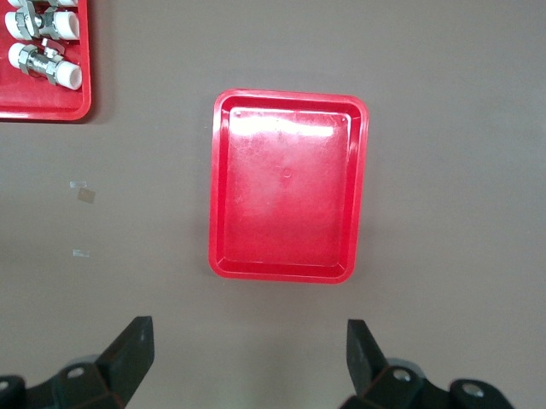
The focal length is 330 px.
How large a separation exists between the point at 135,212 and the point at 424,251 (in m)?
0.550

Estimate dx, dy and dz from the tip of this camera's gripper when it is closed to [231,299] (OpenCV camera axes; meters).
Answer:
(-0.073, 0.122, 0.476)

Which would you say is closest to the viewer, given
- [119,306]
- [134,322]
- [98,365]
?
[98,365]

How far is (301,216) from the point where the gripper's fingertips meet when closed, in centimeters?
45.5

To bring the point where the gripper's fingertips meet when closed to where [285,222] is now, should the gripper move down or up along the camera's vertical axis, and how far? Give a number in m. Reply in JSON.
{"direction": "up", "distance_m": 0.028}

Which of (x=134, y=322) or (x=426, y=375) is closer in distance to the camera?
(x=134, y=322)

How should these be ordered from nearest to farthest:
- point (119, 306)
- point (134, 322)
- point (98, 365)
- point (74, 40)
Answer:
1. point (98, 365)
2. point (134, 322)
3. point (74, 40)
4. point (119, 306)

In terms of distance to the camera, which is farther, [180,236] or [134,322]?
[180,236]

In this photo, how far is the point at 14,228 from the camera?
621 millimetres

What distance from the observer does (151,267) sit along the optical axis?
631 mm

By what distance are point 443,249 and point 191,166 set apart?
497 mm

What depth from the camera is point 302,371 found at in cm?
66.0

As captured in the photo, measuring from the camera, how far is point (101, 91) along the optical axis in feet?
1.919

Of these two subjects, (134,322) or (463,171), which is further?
(463,171)

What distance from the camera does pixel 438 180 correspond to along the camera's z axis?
0.605m

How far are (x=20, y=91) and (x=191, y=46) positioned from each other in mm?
316

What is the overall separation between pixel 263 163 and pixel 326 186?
123mm

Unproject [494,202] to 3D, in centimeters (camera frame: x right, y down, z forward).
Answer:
(40.9, -0.7, 61.0)

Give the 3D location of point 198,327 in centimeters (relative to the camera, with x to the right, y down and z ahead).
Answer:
(-15.1, 24.0, 64.8)

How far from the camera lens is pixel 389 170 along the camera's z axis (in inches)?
23.74

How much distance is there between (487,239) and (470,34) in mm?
372

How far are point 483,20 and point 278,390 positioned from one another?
789mm

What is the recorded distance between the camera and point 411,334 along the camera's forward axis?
25.48 inches

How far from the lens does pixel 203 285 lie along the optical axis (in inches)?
25.02

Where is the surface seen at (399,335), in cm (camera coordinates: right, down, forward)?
(24.6, 25.6, 64.8)

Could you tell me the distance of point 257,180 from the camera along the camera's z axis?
0.605 m

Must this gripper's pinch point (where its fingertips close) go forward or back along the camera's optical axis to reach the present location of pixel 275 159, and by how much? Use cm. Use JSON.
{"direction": "forward", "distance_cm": 43.5}
